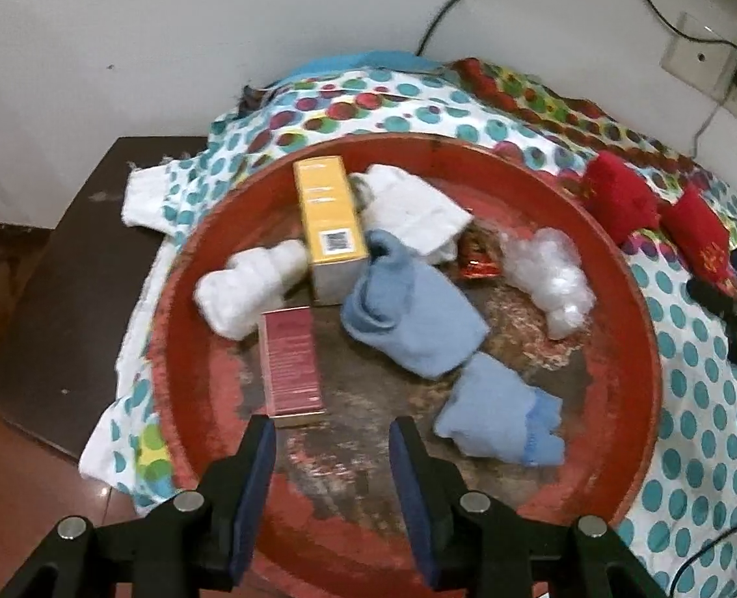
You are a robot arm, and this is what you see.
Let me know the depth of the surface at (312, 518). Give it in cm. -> 19.4
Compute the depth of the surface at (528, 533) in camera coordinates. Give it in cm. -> 7.1
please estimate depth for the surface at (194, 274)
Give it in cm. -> 23.2
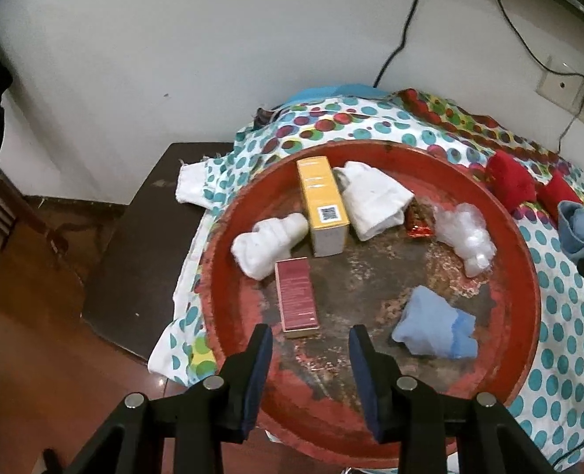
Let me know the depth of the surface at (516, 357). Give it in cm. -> 16.5
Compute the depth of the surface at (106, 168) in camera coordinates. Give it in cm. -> 82.5
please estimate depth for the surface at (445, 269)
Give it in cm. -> 24.2
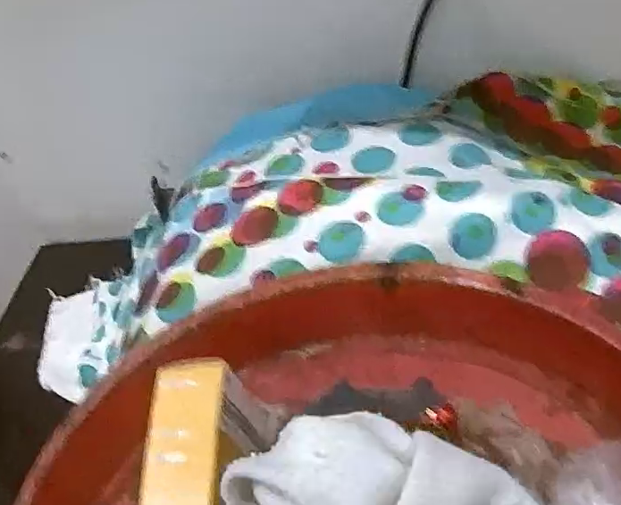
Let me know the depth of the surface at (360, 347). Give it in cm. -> 25.3
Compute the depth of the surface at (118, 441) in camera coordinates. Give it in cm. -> 24.0
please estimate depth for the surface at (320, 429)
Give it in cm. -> 12.3
